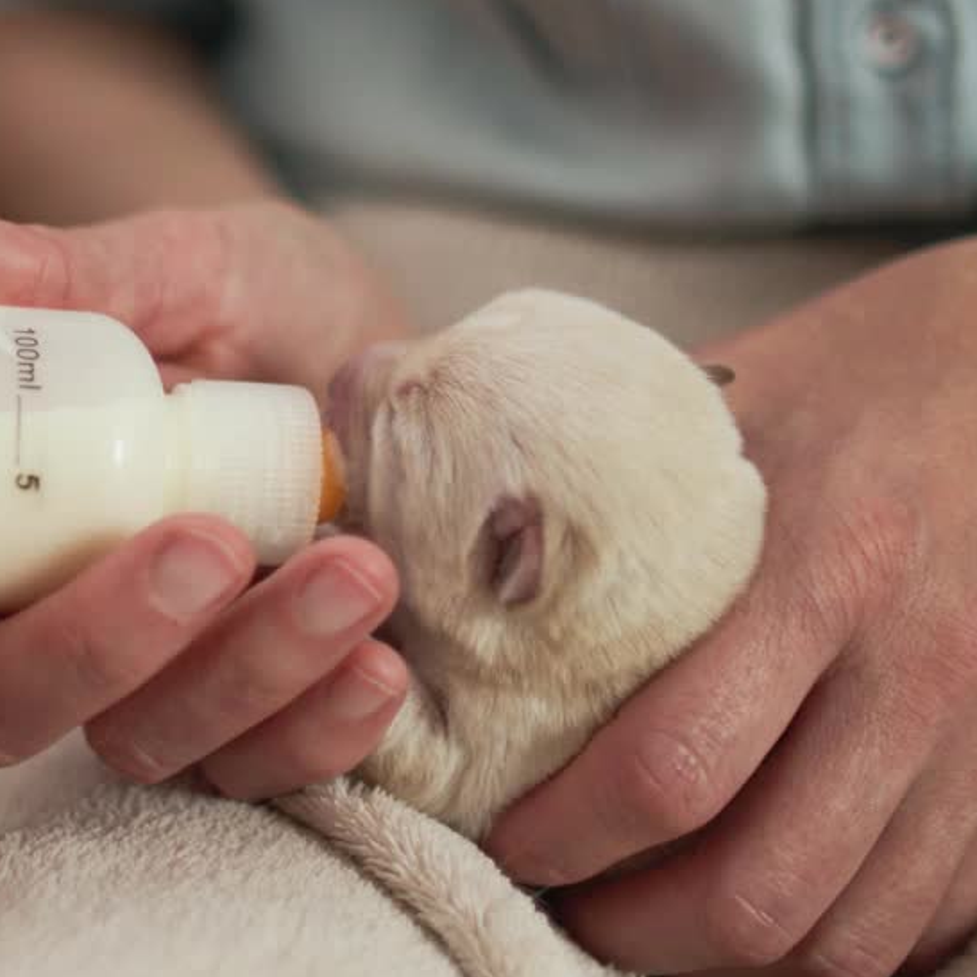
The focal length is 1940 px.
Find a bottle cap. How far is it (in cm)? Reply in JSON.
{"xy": [254, 462], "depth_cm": 27.6}
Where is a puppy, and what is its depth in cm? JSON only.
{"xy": [537, 534], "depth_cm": 31.3}
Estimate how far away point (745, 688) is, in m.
0.290
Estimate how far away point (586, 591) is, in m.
0.311
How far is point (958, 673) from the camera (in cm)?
30.1
